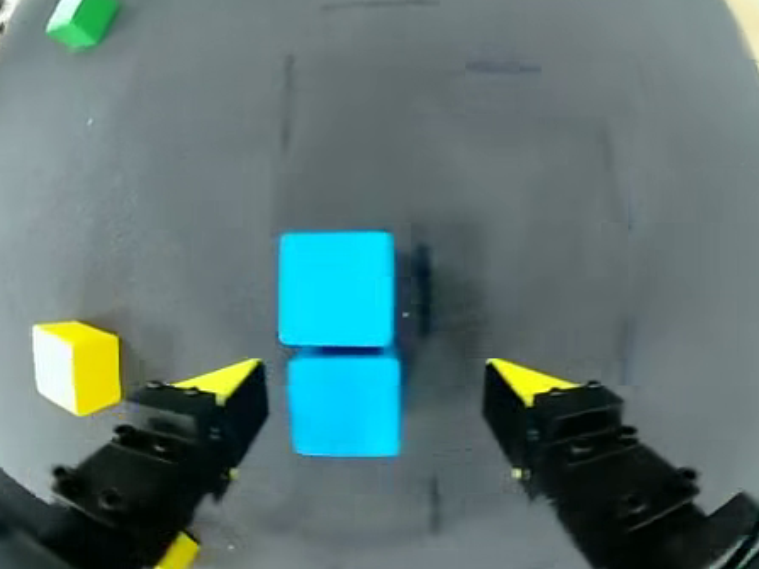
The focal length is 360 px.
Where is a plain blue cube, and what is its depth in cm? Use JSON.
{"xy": [337, 276], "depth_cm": 9.2}
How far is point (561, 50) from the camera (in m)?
0.131
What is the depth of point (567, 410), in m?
0.062
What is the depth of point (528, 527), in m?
0.108
